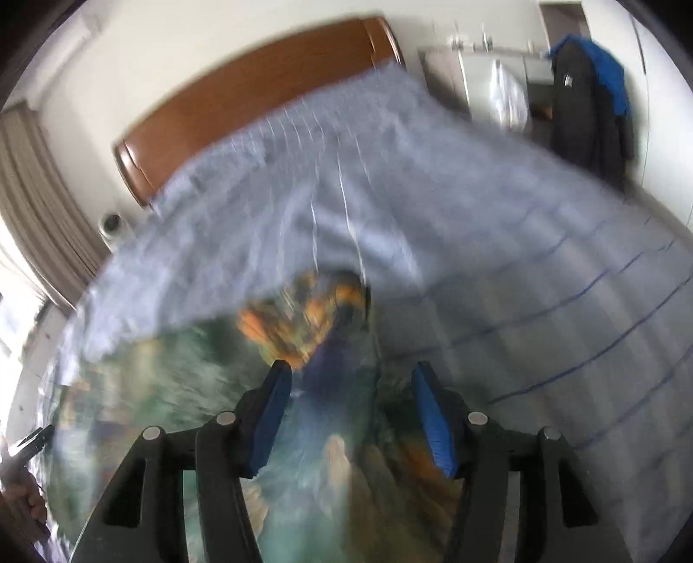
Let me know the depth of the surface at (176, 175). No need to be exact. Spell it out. One hundred eight centimetres.
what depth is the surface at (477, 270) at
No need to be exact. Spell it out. Twenty-one centimetres.
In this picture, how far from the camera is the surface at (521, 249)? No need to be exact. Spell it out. Twenty-one centimetres.
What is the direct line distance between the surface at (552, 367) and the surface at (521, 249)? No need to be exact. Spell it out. Twelve centimetres.
